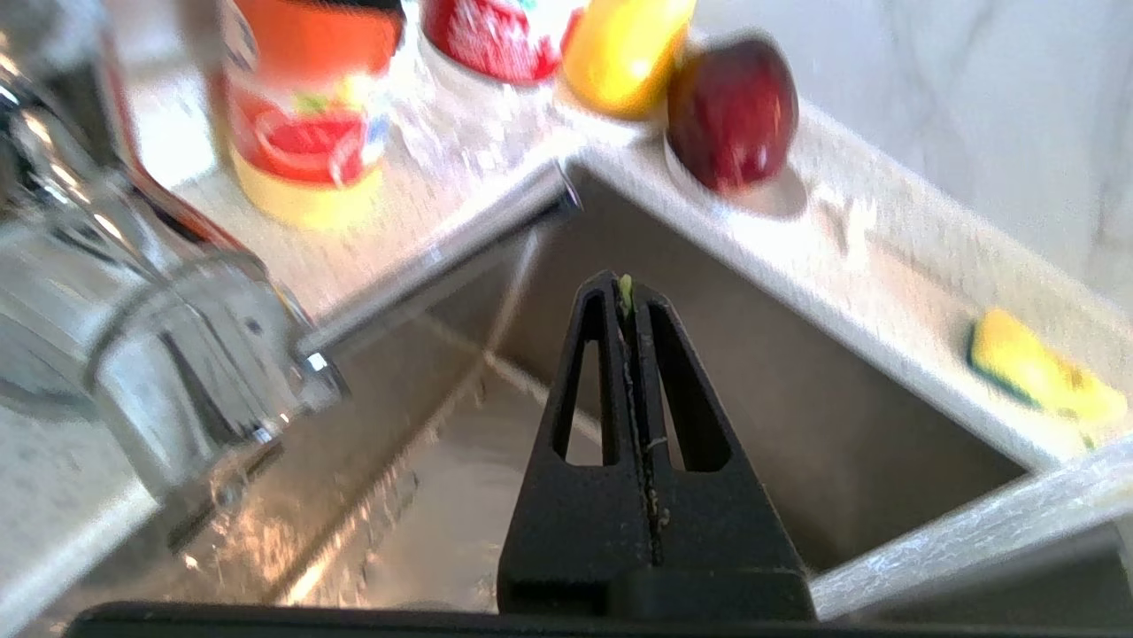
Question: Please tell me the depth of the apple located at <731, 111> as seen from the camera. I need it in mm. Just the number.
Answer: 339

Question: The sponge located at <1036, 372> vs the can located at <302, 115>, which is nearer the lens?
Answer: can

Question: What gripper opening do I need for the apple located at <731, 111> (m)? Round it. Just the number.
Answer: 0.08

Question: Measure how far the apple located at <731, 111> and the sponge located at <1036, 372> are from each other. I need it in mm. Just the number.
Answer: 258

